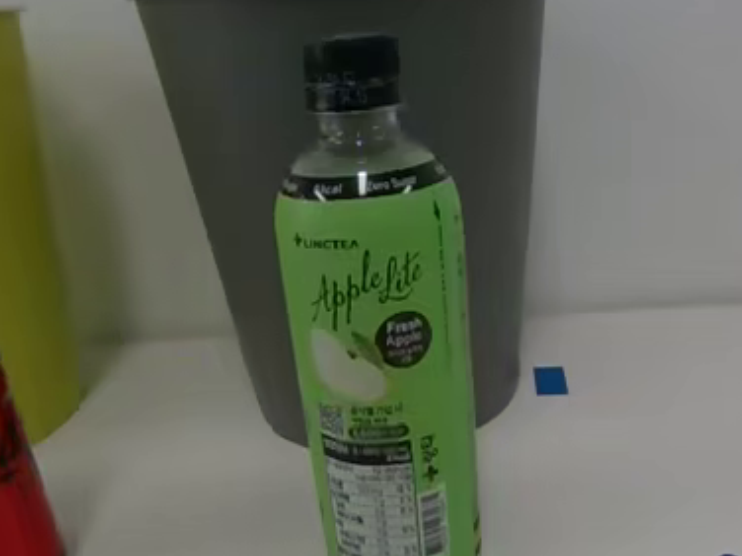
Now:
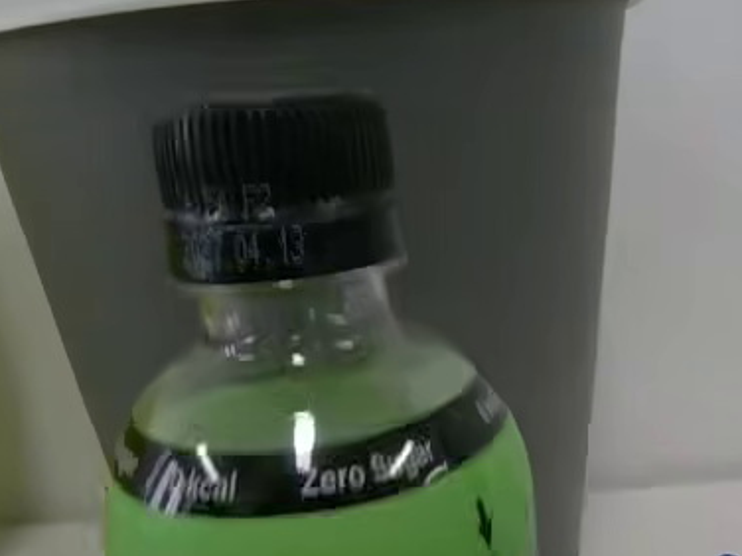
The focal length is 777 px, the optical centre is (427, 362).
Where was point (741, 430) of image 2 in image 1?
[655, 270]
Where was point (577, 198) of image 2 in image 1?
[508, 88]
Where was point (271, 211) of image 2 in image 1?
[354, 82]
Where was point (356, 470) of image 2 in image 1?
[385, 183]
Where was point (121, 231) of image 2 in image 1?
[244, 107]
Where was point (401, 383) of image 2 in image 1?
[402, 154]
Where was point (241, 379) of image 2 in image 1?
[340, 151]
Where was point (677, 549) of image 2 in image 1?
[598, 346]
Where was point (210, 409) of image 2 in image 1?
[328, 162]
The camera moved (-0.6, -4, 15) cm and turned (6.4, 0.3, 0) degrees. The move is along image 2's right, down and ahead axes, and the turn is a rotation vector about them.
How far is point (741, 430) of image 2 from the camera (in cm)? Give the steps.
In image 1: (655, 270)
Lens distortion: small
Without the rotation = (655, 270) rotated by (-6.4, -0.3, 0) degrees = (649, 357)
Shift in x = 649 - 741 = -92 px
Pixels from centre = 649 - 427 = 222 px
Depth = (focal length × move right - pixels from centre × move ahead) / shift = (777 × (-0.6) - 222 × 15) / (-92) = (-466.2 - 3330) / (-92) = -3796.2 / (-92) = 41.3 cm
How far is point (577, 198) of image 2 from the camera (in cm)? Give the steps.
In image 1: (508, 88)
Lens distortion: small
Without the rotation = (508, 88) rotated by (-6.4, -0.3, 0) degrees = (501, 182)
Shift in x = 501 - 577 = -76 px
Pixels from centre = 501 - 427 = 74 px
Depth = (focal length × move right - pixels from centre × move ahead) / shift = (777 × (-0.6) - 74 × 15) / (-76) = (-466.2 - 1110) / (-76) = -1576.2 / (-76) = 20.7 cm
